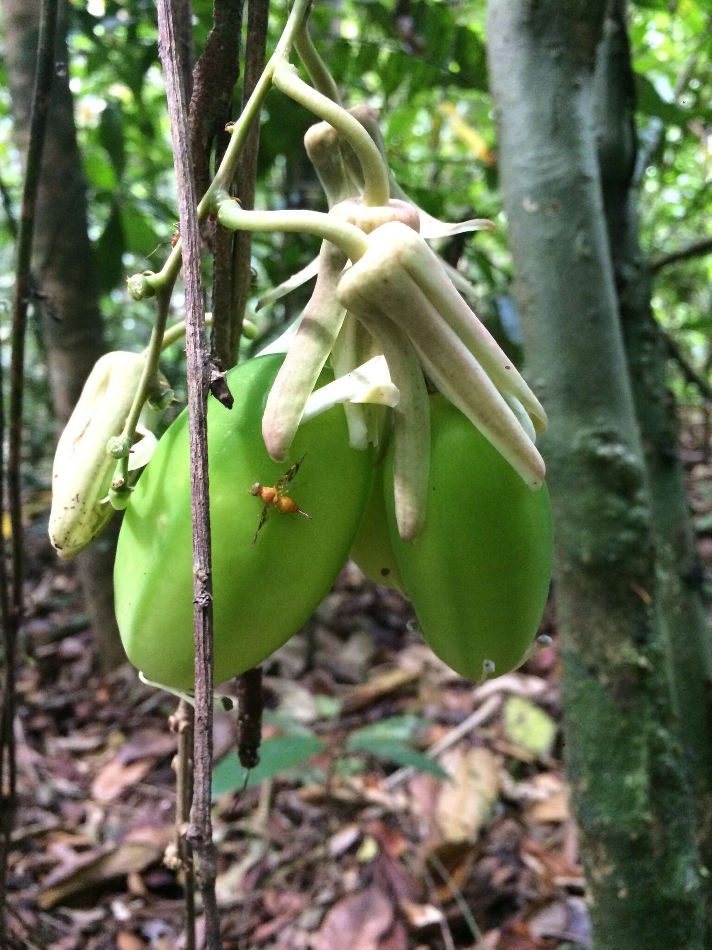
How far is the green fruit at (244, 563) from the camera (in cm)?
12.5
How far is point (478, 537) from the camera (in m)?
0.124
